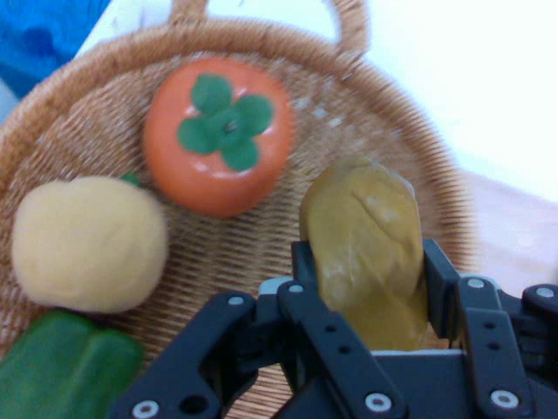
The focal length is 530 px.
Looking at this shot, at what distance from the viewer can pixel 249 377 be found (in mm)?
144

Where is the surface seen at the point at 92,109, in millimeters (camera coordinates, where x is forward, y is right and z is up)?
(315, -111, 59)

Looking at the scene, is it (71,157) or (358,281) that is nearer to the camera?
(358,281)

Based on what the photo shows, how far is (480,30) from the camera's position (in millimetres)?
408

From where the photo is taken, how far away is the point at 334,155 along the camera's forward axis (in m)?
0.35

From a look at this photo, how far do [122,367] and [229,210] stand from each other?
0.325 ft

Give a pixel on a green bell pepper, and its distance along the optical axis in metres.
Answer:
[62,371], 0.258 metres

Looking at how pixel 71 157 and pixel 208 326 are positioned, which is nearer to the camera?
pixel 208 326

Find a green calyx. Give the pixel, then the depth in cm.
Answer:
(218, 134), 28.5 cm

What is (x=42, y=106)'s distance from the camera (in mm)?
288

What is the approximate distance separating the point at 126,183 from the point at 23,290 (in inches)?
2.94

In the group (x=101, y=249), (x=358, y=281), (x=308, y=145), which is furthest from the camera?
(x=308, y=145)

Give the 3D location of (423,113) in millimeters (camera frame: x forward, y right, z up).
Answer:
(290, 79, 52)

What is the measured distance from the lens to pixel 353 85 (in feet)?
1.02

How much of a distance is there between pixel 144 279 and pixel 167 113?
0.292 feet

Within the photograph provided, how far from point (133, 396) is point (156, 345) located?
0.735ft

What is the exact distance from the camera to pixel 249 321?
0.14 metres

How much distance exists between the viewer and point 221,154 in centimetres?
28.4

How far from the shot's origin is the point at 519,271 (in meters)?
0.35

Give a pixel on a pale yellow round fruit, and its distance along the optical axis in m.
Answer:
[87,244], 0.262 m
